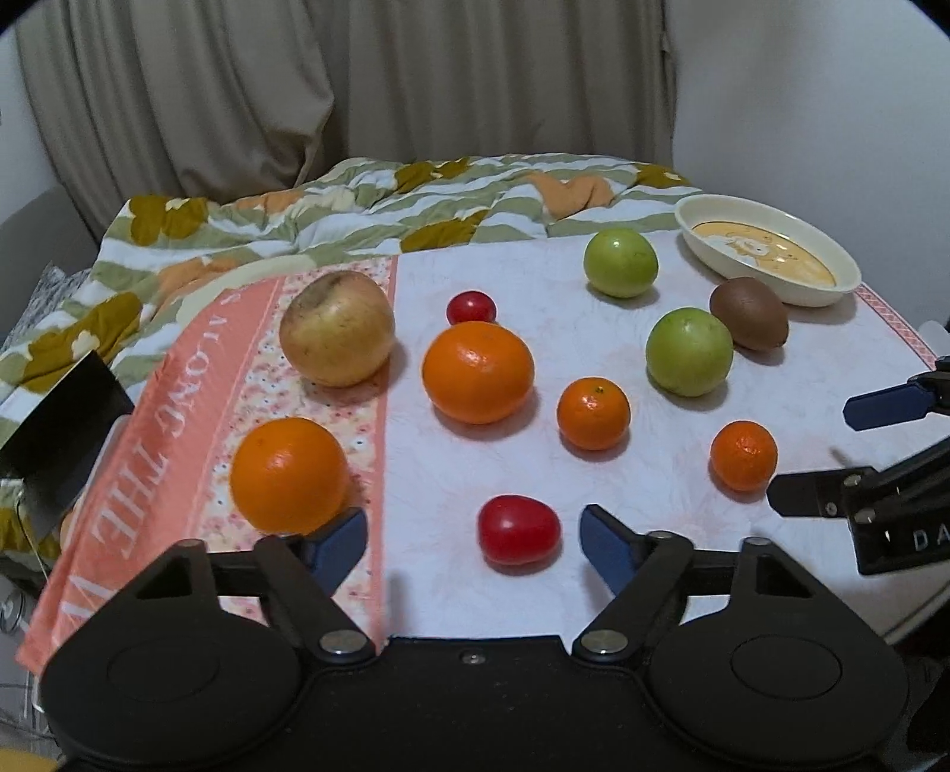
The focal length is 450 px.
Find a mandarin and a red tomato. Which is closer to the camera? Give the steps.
Mandarin: pixel (592, 413), depth ≈ 20.9 cm
Red tomato: pixel (518, 529), depth ≈ 17.4 cm
Depths: 17.4 < 20.9
Closer to the camera: red tomato
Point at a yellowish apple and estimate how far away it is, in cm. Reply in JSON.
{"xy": [337, 329], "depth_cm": 23.2}
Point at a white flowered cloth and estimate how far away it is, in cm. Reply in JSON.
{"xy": [802, 392], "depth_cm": 23.8}
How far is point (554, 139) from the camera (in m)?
1.324
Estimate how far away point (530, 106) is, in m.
1.222
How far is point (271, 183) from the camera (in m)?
1.195
